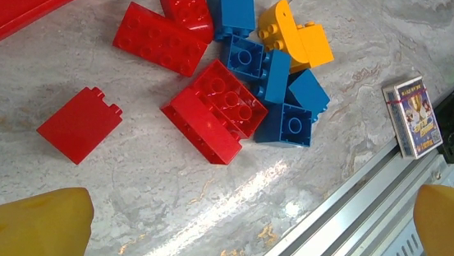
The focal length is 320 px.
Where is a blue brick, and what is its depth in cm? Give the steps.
Pixel: (269, 90)
Edges: (266, 103), (275, 49)
Span in pixels = sqrt((275 - 266)^2 + (103 - 49)^2) = 55 px
Physical span: about 4.9 cm
Distance = focal length * physical span / span in pixels = 320 * 4.9 / 55 = 28.5 cm
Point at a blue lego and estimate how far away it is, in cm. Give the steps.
Pixel: (231, 1)
Edges: (210, 13), (253, 7)
Span in pixels = sqrt((253 - 210)^2 + (13 - 7)^2) = 43 px
Physical span: about 3.8 cm
Distance = focal length * physical span / span in pixels = 320 * 3.8 / 43 = 28.3 cm
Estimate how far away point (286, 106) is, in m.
0.27
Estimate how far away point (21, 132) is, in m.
0.21
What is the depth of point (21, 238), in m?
0.07
